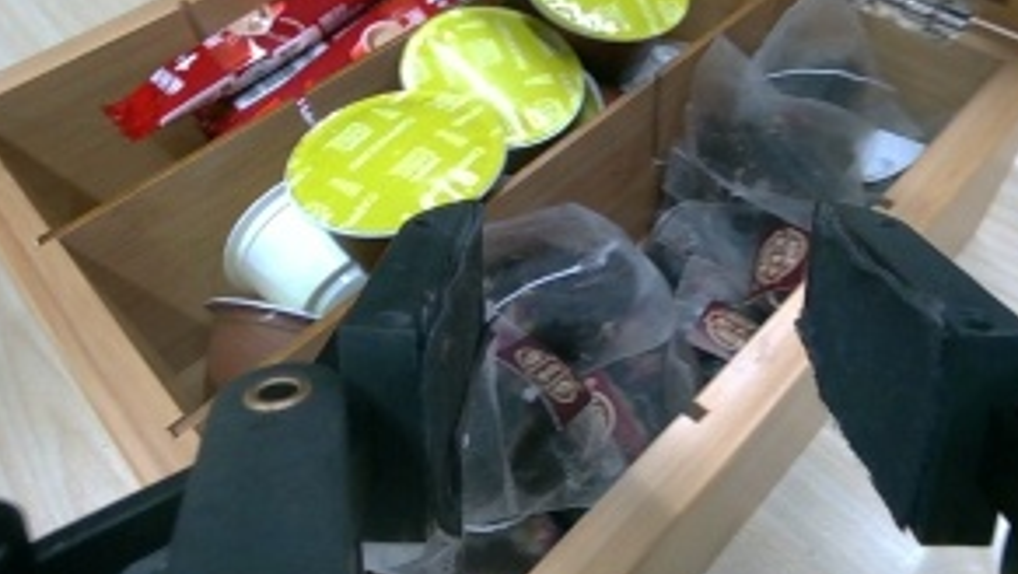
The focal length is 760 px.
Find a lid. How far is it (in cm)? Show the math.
Position in the image: (404, 155)
Edges: (296, 201), (496, 116)
Size in pixels = sqrt((496 - 296)^2 + (201 - 116)^2) = 217 px
True size ≈ 5.2 cm
Distance from the camera = focal length * true size / size in pixels = 760 * 5.2 / 217 = 18.2 cm
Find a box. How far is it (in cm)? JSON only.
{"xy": [103, 211], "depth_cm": 18.4}
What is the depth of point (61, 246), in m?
0.177
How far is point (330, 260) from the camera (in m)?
0.201
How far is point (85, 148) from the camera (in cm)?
24.0
